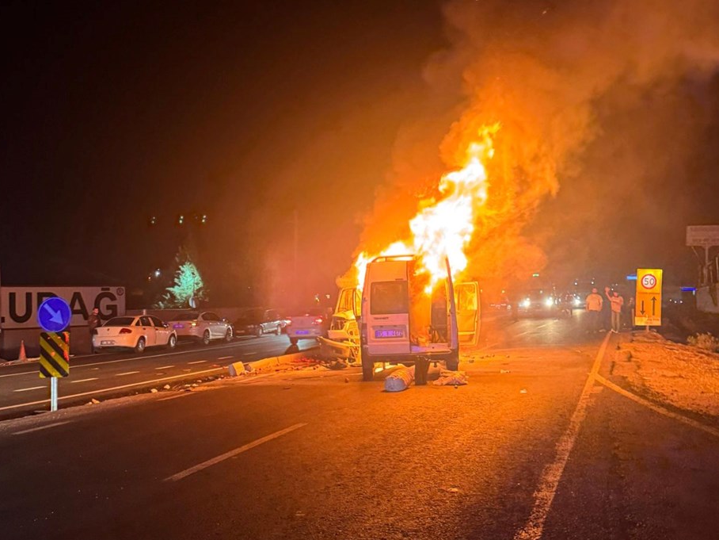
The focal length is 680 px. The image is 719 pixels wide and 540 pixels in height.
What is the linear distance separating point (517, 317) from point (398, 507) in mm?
41479

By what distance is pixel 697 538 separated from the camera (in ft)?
17.5

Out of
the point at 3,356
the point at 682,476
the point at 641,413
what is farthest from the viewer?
the point at 3,356

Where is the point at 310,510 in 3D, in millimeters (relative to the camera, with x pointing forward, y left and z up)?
(6260, 446, -2201)

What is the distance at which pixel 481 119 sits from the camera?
17882 millimetres

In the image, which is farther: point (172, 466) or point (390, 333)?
point (390, 333)

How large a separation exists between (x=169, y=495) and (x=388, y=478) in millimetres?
2242

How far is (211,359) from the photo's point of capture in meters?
24.2

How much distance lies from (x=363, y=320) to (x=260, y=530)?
964 centimetres

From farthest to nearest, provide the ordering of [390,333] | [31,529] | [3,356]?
[3,356]
[390,333]
[31,529]

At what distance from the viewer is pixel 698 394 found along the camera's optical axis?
41.0 ft

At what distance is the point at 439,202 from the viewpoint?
18552mm

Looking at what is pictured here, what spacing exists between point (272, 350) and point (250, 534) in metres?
22.2

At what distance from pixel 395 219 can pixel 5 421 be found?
445 inches

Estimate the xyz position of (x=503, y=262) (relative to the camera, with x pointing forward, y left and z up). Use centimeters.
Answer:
(2976, -630, 35)

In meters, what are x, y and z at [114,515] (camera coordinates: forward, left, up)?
(6.28, 2.24, -2.25)

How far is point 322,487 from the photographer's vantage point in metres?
6.98

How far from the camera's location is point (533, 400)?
1202 cm

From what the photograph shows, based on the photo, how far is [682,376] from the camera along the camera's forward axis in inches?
600

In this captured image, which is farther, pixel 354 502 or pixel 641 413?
pixel 641 413

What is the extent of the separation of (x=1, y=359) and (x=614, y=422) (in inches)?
940

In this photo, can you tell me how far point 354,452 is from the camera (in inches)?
333

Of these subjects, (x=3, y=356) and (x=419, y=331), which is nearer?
(x=419, y=331)
